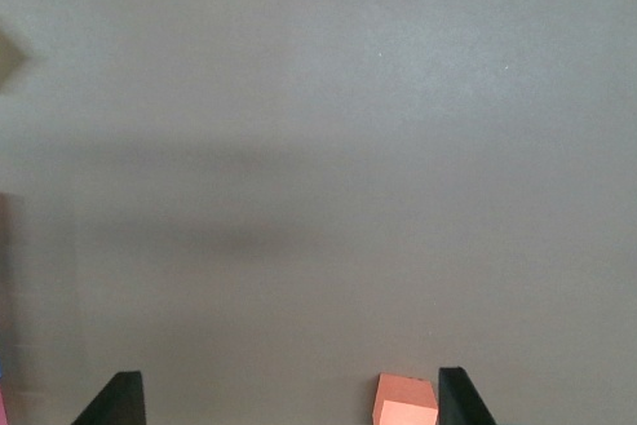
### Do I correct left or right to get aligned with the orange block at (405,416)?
Right, that's it.

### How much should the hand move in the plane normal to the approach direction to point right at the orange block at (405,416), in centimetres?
It's 10.2 centimetres right and 23.3 centimetres down.

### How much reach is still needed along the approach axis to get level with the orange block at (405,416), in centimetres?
Around 36.5 centimetres forward.

